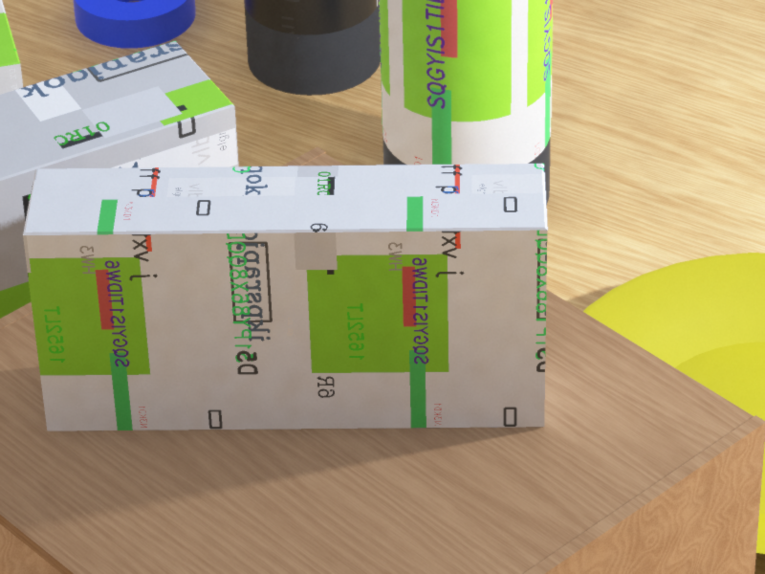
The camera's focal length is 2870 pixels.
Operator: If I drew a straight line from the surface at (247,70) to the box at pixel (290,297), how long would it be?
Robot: 0.61 metres
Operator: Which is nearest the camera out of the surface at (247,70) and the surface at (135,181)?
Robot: the surface at (135,181)
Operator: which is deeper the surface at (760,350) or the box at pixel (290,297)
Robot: the surface at (760,350)
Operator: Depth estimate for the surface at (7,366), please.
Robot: 1.10 metres
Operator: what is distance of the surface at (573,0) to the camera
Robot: 1.68 metres
